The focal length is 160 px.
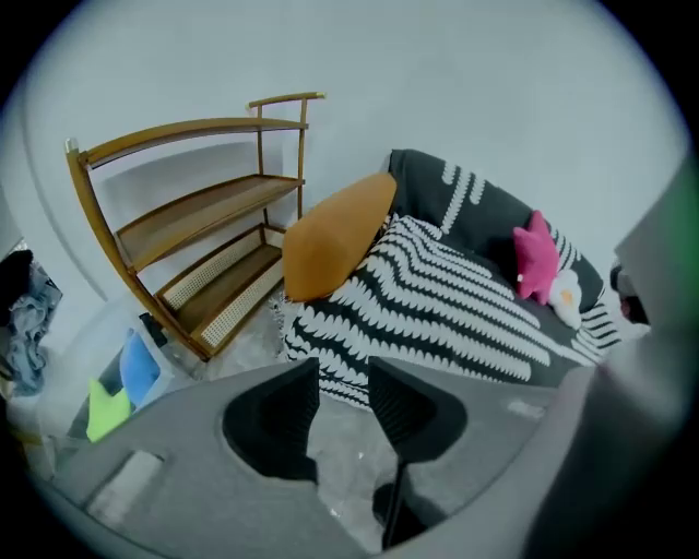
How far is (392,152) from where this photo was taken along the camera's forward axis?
1.862 feet

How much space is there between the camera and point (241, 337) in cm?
57.8

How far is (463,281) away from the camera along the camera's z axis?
15.38 inches

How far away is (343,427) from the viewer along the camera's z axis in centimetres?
39.7

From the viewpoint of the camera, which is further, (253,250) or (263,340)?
(253,250)

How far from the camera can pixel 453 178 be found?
52.5 cm

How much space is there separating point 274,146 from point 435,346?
104.6 centimetres

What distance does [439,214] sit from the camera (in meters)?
0.599

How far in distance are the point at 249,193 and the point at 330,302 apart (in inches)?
23.32

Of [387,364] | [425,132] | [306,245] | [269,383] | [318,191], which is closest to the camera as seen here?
[269,383]

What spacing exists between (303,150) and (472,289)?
786mm

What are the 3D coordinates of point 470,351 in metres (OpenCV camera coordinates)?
(0.238, 0.144, 0.266)

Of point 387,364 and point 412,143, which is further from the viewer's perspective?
point 412,143

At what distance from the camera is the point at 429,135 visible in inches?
19.93

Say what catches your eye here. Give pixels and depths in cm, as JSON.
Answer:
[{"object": "wooden shelf rack", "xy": [206, 230], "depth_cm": 36.5}]

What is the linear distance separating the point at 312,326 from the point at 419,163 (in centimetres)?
68.6

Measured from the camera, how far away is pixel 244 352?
1.791 feet

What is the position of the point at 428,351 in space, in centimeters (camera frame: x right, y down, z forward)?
(13.9, 12.8, 25.8)
